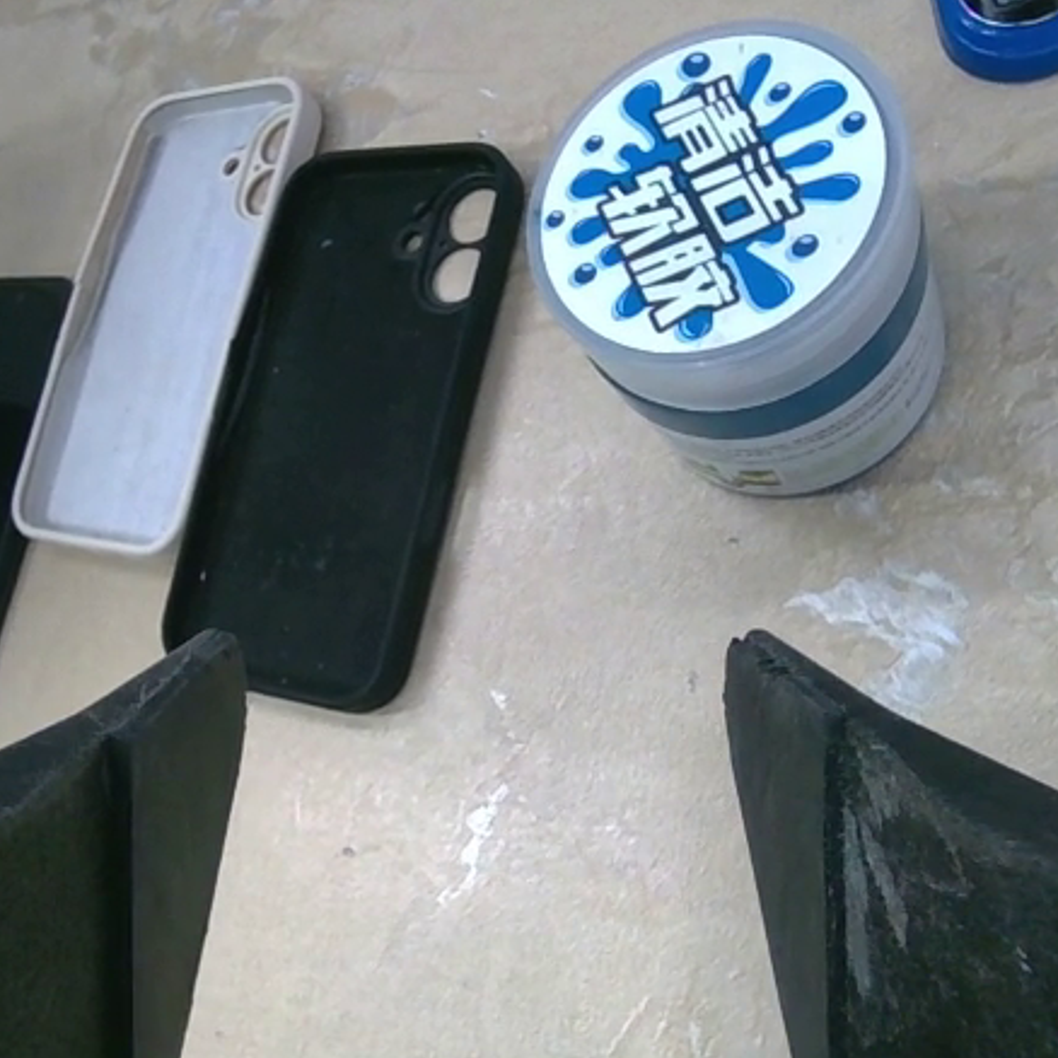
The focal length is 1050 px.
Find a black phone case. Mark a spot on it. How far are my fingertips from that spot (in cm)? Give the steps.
Where the fingertips would meet: pixel (484, 654), depth ≈ 15.0 cm
Black phone case: pixel (315, 535), depth ≈ 27.4 cm
Ahead = object depth - fingertip depth = 27.4 - 15.0 = 12.4 cm
Right of the fingertips ≈ -4.5 cm
Down from the fingertips ≈ -1.8 cm
Distance = sqrt(ahead^2 + right^2 + down^2) = sqrt(12.4^2 + (-4.5)^2 + (-1.8)^2) = 13.3 cm
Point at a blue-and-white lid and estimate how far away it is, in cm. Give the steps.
Location: (706, 208)
Opposite edges: (552, 292), (870, 94)
Span in the image = sqrt((870 - 552)^2 + (292 - 94)^2) = 375 px
True span ≈ 5.8 cm
Depth = focal length * true span / span in the image = 1050 * 5.8 / 375 = 16.2 cm
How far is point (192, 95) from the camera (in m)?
0.34
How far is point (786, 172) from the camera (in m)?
0.17
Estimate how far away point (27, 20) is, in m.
0.41
